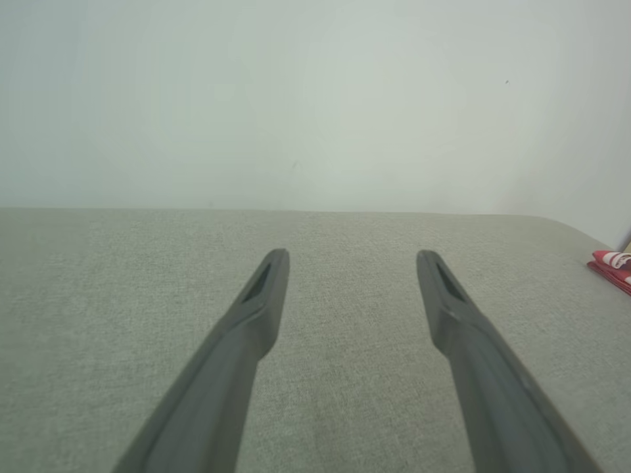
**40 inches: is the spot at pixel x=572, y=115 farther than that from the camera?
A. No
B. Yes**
A

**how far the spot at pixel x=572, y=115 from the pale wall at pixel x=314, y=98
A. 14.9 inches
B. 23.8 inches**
B

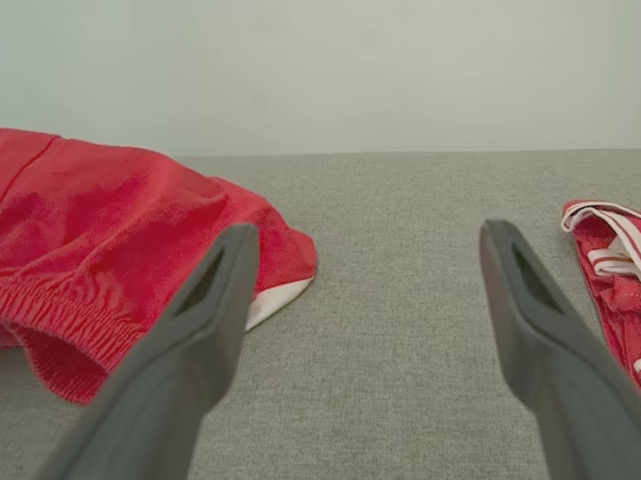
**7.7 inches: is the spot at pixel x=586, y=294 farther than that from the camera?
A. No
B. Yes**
B

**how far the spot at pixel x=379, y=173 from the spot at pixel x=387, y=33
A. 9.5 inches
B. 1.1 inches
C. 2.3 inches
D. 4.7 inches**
A

